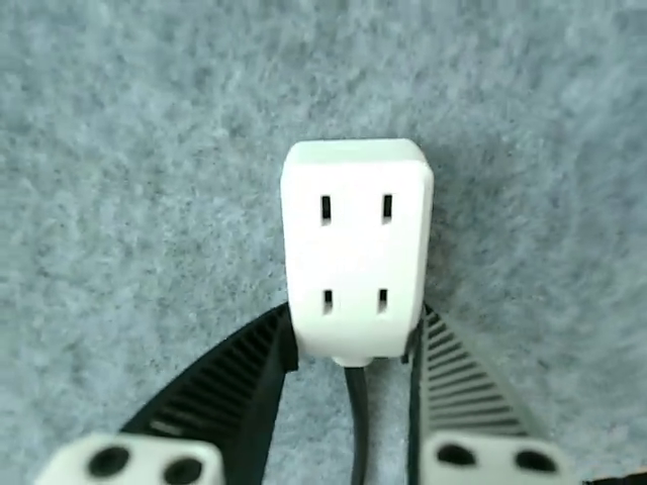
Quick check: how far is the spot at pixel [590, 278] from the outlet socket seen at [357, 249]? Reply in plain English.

Close to 0.070 m.

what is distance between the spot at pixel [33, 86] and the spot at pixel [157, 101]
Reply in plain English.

0.029 m or so.

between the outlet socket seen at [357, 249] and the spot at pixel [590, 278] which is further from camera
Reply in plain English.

The more distant is the spot at pixel [590, 278].

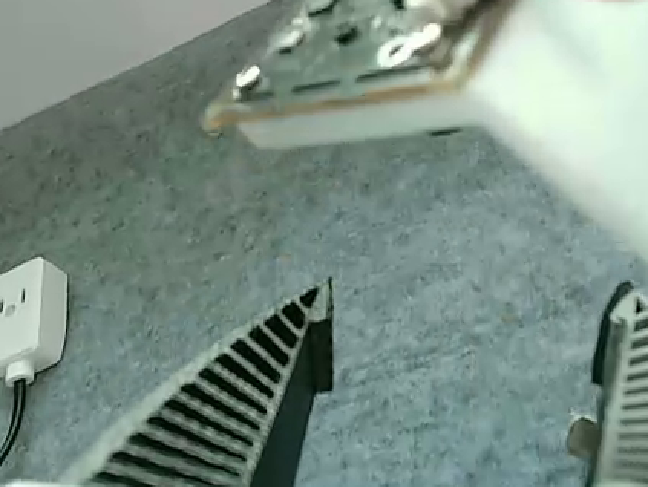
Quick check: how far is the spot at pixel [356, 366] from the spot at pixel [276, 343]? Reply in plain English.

Close to 0.125 m.

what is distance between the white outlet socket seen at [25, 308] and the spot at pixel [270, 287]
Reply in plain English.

0.113 m or so.

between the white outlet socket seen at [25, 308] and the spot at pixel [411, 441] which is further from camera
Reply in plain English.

The more distant is the white outlet socket seen at [25, 308].

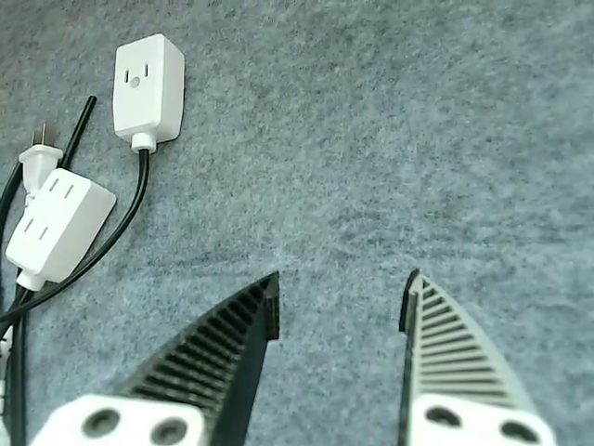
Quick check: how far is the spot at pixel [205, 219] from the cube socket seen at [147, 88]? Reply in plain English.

Close to 0.069 m.

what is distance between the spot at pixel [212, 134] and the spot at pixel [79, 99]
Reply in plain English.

0.097 m or so.

